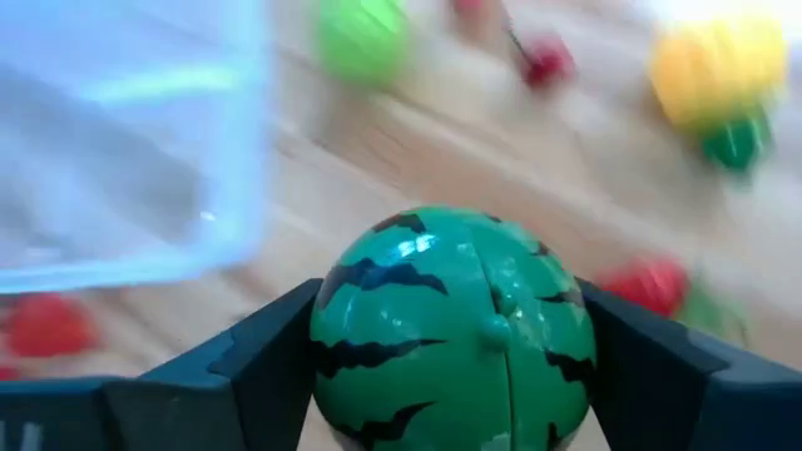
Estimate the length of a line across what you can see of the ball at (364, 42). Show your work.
Real span: about 4.6 cm
Opposite edges: (318, 42), (407, 42)
Span in pixels = 407 - 318 = 89 px
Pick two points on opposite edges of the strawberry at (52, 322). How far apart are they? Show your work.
Real span: about 3.2 cm
Opposite edges: (52, 293), (52, 355)
Span in pixels = 355 - 293 = 62 px
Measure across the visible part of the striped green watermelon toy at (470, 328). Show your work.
Real span: about 5.5 cm
Opposite edges: (311, 328), (592, 328)
Span in pixels = 592 - 311 = 281 px
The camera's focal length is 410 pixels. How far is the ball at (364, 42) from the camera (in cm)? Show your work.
Depth = focal length * real span / span in pixels = 410 * 4.6 / 89 = 21.2 cm
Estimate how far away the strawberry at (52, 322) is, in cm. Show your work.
Depth = focal length * real span / span in pixels = 410 * 3.2 / 62 = 21.2 cm
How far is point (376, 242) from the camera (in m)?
0.080
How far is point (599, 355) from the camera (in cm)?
8.4
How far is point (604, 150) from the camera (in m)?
0.202
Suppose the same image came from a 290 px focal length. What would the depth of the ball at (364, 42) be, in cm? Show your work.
Depth = focal length * real span / span in pixels = 290 * 4.6 / 89 = 15.0 cm
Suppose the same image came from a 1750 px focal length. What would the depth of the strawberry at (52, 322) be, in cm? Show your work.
Depth = focal length * real span / span in pixels = 1750 * 3.2 / 62 = 90.3 cm
